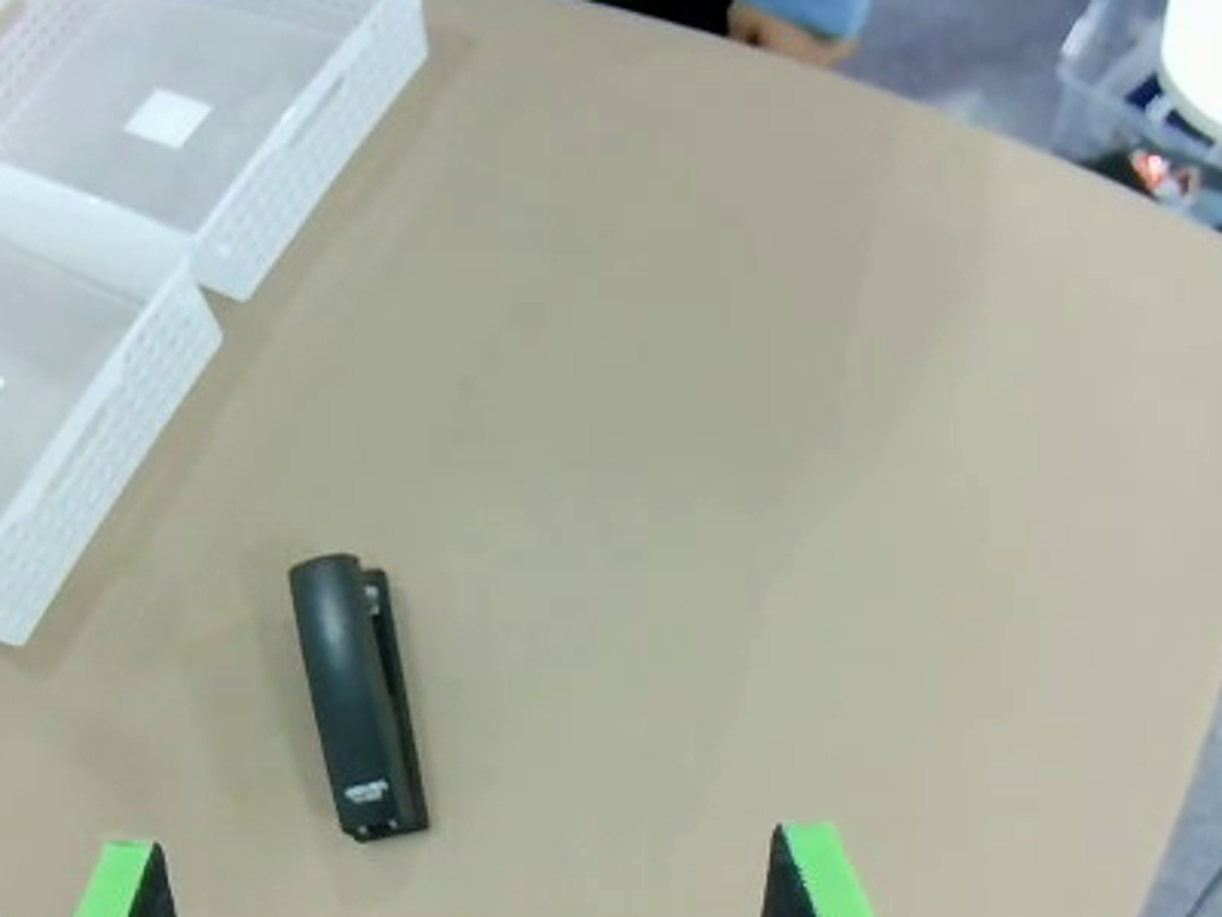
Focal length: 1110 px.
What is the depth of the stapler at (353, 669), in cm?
45.0
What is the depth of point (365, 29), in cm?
53.4
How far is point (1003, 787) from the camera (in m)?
0.411
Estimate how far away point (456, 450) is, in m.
0.517
